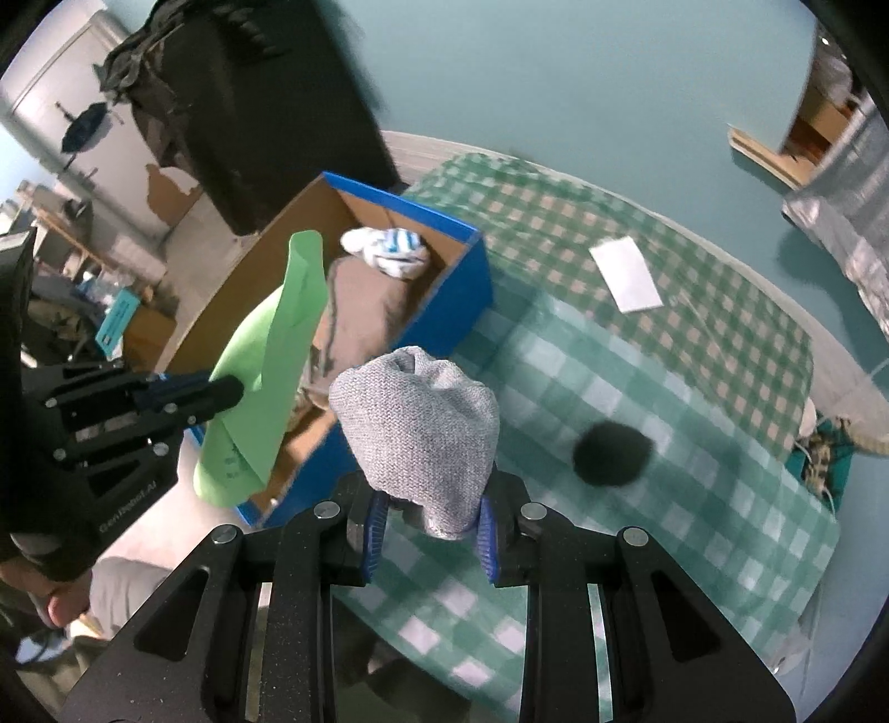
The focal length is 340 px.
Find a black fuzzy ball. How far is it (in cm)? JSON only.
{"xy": [611, 454], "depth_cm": 23.9}
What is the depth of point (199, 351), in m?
0.337
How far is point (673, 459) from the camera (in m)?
0.258
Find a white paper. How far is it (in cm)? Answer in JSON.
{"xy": [625, 273], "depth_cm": 65.7}
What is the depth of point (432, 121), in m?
0.834
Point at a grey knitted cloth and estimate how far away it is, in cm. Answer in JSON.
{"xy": [421, 429], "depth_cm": 8.9}
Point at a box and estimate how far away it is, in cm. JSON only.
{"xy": [461, 278], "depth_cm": 27.1}
